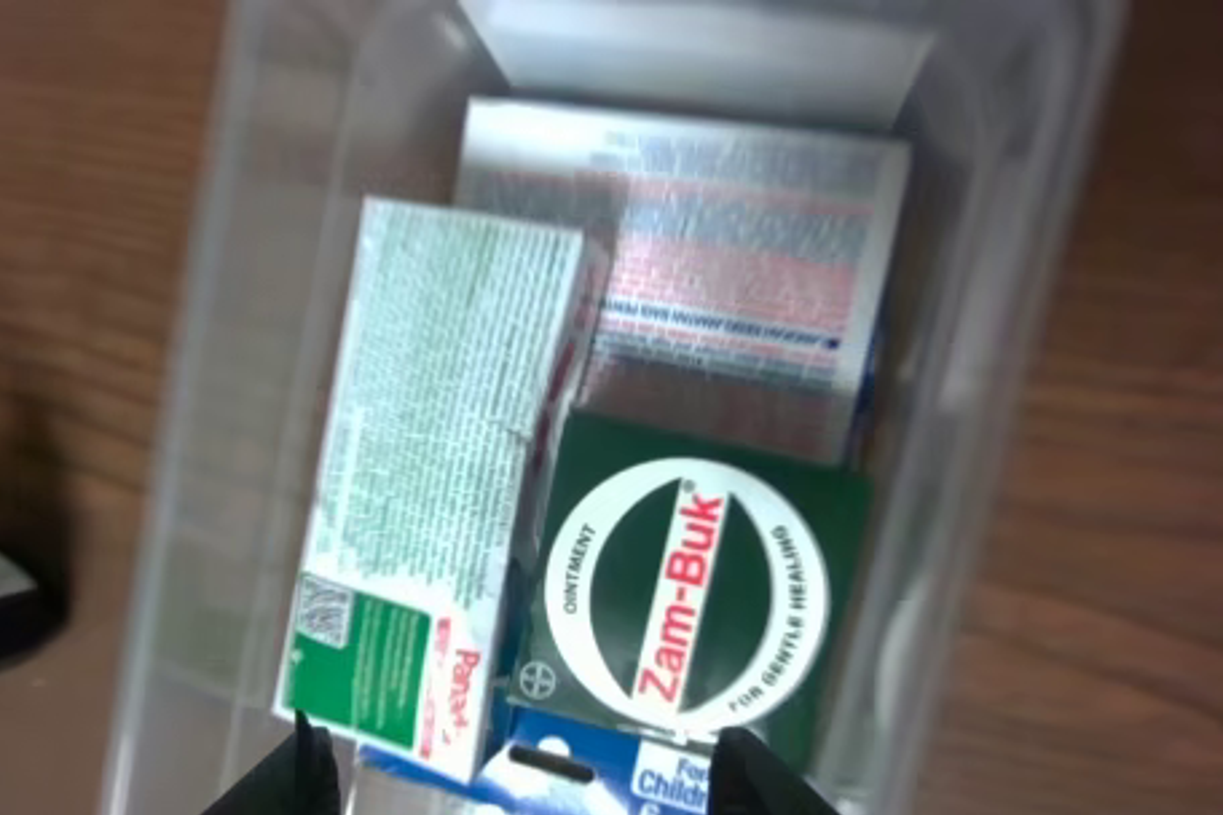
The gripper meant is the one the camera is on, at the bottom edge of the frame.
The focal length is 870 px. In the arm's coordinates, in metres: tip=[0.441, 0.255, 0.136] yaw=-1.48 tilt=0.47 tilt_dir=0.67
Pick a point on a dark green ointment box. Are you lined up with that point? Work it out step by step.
Dark green ointment box: at (701, 532)
Where the gripper would land: (637, 632)
Error right in the image: about 0.013 m
Error up in the image: about 0.021 m
Image right, in the arm's axes = (cos(yaw), sin(yaw)) = (cos(-1.48), sin(-1.48)) = (0.091, -0.996)
Image up, in the arm's axes = (-sin(yaw), cos(yaw)) = (0.996, 0.091)
Move = error right * image right + error up * image up = 0.013 * (0.091, -0.996) + 0.021 * (0.996, 0.091) = (0.022, -0.011) m
Goal = tip + move = (0.441, 0.255) + (0.022, -0.011) = (0.463, 0.244) m
Length of the move = sqrt(0.022^2 + (-0.011)^2) = 0.025 m
Lined up (within 0.02 m)? 0.025 >= 0.02, so no
